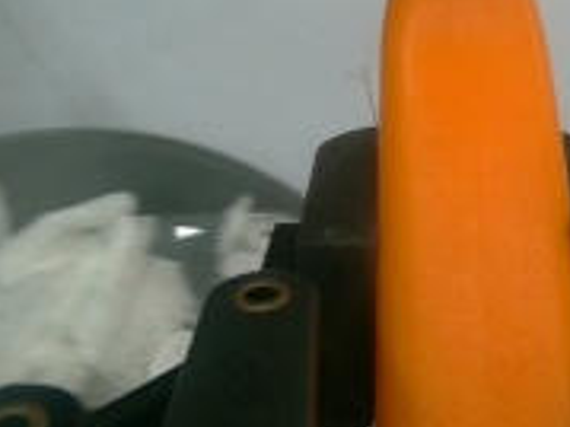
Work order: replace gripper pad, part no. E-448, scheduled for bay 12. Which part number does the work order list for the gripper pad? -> E-448
quick q: point (546, 399) under 14cm from the cam? -> Yes
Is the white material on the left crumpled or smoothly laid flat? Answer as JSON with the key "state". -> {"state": "crumpled"}
Estimate the distance between the camera and point (402, 320). -> About 7.5cm
farther from camera: the point seen at (476, 243) or point (224, 176)? -> Point (224, 176)
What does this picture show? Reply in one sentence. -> A close-up of a bright orange bar and black mechanical parts, with crumpled white material in a rounded dark grey-green container behind them.
Is the gap between the camera and point (412, 326) smaller than 10cm? -> Yes
